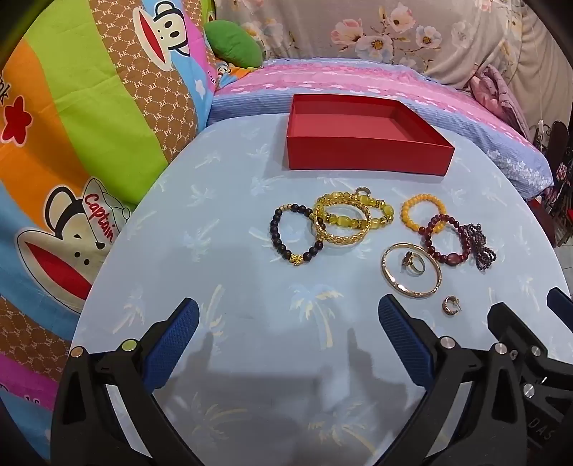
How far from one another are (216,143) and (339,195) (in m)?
0.262

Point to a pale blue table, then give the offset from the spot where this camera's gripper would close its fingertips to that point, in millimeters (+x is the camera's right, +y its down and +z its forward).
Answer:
[233,287], offset (-45, 11, 49)

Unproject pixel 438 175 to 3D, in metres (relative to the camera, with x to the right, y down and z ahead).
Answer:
(0.228, -0.086, 0.267)

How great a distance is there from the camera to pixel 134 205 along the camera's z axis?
0.303 m

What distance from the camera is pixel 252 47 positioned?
0.743 metres

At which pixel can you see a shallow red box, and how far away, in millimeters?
[365,158], 263 millimeters

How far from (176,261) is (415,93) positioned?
2.633 feet

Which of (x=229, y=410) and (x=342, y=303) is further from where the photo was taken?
(x=342, y=303)

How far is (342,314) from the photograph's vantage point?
15.7 cm

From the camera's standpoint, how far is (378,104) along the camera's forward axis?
1.308 feet

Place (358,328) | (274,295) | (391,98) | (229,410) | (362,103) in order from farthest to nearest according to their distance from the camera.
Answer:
1. (391,98)
2. (362,103)
3. (274,295)
4. (358,328)
5. (229,410)

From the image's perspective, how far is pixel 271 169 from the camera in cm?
29.2

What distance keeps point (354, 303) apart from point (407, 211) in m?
0.125

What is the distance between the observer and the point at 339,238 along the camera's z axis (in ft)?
0.627

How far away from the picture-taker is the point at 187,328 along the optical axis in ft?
0.319

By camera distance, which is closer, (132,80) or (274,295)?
(274,295)

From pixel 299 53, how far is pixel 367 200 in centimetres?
120.1

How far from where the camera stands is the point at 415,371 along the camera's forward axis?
6.4cm

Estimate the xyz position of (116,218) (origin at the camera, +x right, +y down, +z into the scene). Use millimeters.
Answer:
(-271, -23, 274)
